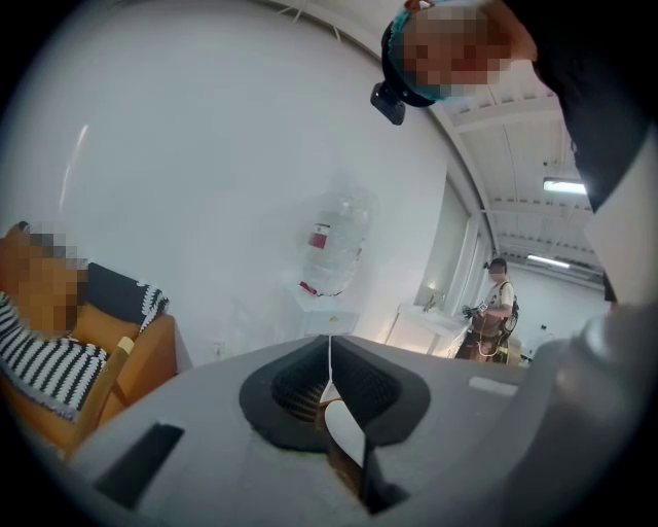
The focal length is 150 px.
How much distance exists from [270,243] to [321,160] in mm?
523

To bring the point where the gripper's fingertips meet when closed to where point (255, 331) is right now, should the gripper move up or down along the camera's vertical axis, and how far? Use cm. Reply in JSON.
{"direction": "down", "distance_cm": 33.8}

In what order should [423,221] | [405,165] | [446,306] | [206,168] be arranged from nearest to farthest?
[206,168] → [405,165] → [423,221] → [446,306]

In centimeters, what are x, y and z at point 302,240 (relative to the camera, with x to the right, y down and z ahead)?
(-13.8, -11.0, 79.8)

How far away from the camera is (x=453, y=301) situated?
231.5 cm

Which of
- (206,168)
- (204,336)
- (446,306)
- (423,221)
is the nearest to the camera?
(206,168)

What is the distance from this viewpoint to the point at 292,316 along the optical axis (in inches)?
24.18

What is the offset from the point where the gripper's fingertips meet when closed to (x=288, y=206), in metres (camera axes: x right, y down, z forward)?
(-0.210, -0.326, 0.622)

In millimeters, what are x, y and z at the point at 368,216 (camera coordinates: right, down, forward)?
(179, -203, 678)

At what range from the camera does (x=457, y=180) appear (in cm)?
172.8

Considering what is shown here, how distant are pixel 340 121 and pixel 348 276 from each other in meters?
0.92

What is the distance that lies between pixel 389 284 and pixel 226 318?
3.696 feet

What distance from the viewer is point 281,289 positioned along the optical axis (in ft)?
2.60

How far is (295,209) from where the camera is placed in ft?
2.46

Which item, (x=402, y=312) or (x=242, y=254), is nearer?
(x=242, y=254)

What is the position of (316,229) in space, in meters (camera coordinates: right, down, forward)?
(-0.056, -0.140, 0.660)

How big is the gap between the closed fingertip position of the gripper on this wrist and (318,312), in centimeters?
47.9

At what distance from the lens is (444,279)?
2.12 meters

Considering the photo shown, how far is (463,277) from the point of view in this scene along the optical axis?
2.29 metres

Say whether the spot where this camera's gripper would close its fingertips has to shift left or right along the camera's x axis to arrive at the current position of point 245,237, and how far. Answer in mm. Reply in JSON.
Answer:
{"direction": "left", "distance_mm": 401}

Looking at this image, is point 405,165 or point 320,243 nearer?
point 320,243

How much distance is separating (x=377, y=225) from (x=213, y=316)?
1111mm

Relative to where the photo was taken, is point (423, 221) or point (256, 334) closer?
point (256, 334)

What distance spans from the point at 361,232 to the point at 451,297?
2.80m

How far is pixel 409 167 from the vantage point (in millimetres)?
1075

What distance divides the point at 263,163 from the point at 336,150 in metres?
0.42

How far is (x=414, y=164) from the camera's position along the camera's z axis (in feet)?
3.61
